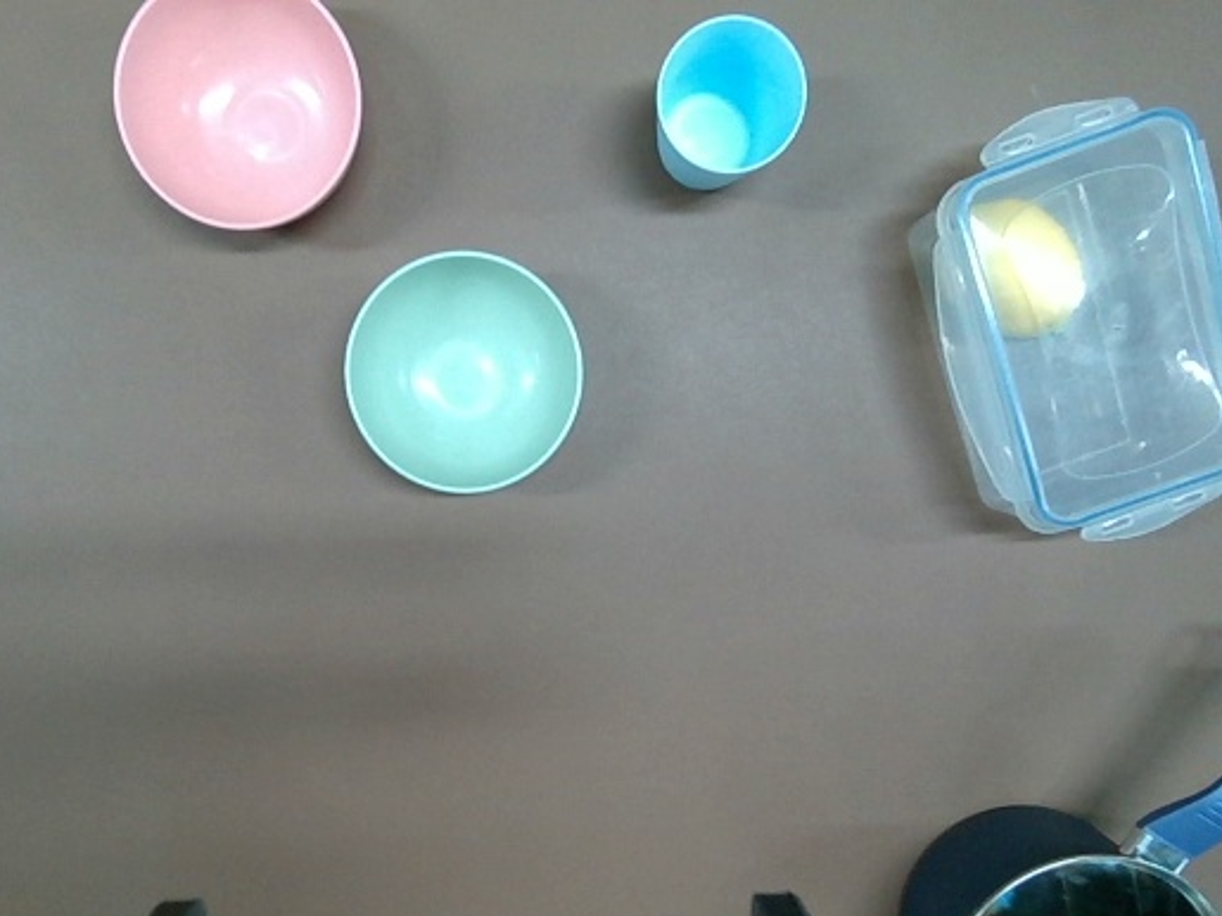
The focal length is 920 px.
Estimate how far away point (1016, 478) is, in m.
0.528
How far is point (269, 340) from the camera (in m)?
0.571
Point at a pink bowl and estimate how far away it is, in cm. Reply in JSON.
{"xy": [236, 96], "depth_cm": 54.1}
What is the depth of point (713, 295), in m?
0.565
